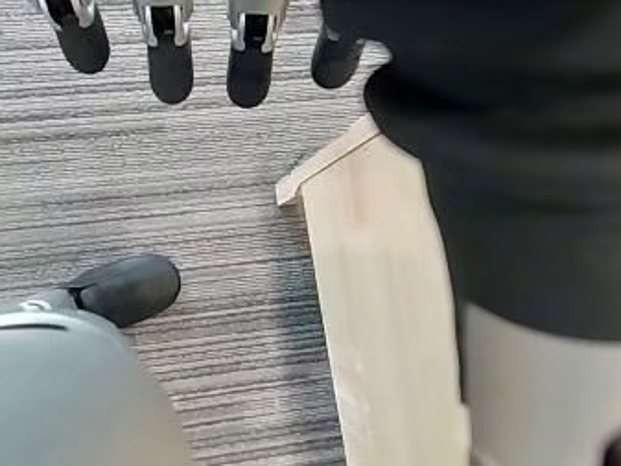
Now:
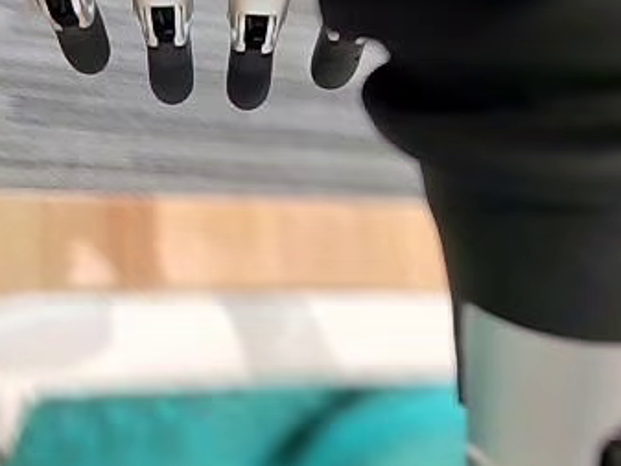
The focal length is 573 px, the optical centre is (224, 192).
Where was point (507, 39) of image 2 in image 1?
on the gripper
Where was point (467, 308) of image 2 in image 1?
on the gripper
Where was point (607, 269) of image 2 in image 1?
on the gripper
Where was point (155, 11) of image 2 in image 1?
on the gripper
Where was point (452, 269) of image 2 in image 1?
on the gripper
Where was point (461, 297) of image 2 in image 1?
on the gripper
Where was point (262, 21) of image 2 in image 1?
on the gripper
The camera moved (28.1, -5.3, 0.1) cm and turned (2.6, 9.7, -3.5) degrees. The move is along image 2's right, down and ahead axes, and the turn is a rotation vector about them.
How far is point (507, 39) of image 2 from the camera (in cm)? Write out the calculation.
Match in image 1: it moves with the camera, so can't triangulate
Estimated depth ≈ 4.7 cm
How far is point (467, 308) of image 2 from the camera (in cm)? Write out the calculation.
Match in image 1: it moves with the camera, so can't triangulate
Estimated depth ≈ 6.4 cm
